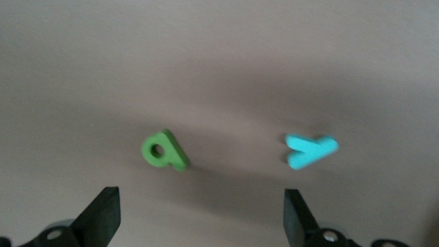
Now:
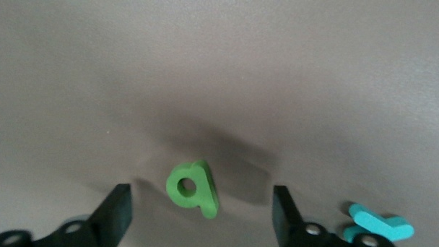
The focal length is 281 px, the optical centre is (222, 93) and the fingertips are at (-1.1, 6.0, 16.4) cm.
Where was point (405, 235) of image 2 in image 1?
[330, 148]
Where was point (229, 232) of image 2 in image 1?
[201, 179]
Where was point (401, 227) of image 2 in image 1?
[328, 143]
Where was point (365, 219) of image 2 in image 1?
[298, 143]
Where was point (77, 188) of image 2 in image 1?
[73, 163]
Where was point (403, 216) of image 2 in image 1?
[329, 134]
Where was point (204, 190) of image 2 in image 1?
[170, 151]
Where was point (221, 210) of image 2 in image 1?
[189, 163]
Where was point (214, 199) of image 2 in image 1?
[180, 156]
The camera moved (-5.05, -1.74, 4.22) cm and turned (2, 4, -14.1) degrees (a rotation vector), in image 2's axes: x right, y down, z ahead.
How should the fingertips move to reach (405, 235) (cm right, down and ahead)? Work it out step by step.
Same point in image 1: (330, 148)
Lens distortion: small
With the camera's turn undone = (330, 148) rotated by (-2, -4, 14.1) degrees = (292, 179)
Shift in x = 292 − 405 = -113 px
Pixels from centre = 292 − 222 = 70 px
Depth = (focal length × move right − pixels from centre × move ahead) / shift = (281 × (-5.05) − 70 × 4.22) / (-113) = (-1419.05 − 295.4) / (-113) = -1714.45 / (-113) = 15.2 cm
Right of the camera ≈ 10.0 cm
Down from the camera ≈ 7.8 cm
From the fingertips = (right, down, depth) − fingertips = (10.0, 7.8, 15.2) − (-1.1, 6.0, 16.4) = (11.1, 1.8, -1.2) cm
Between the fingers? no
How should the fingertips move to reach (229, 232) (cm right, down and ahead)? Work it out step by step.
Same point in image 1: (201, 179)
Lens distortion: small
With the camera's turn undone = (201, 179) rotated by (-2, -4, 14.1) degrees = (159, 180)
Shift in x = 159 − 229 = -70 px
Pixels from centre = 159 − 222 = -63 px
Depth = (focal length × move right − pixels from centre × move ahead) / shift = (281 × (-5.05) − (-63) × 4.22) / (-70) = (-1419.05 − (-265.86)) / (-70) = -1153.19 / (-70) = 16.5 cm
Right of the camera = (x − centre x) × depth / focal length = (229 − 222) × 16.5 / 281 = 0.4 cm
Down from the camera = (y − centre y) × depth / focal length = (232 − 93) × 16.5 / 281 = 8.2 cm
From the fingertips = (right, down, depth) − fingertips = (0.4, 8.2, 16.5) − (-1.1, 6.0, 16.4) = (1.5, 2.2, 0.1) cm
Between the fingers? no
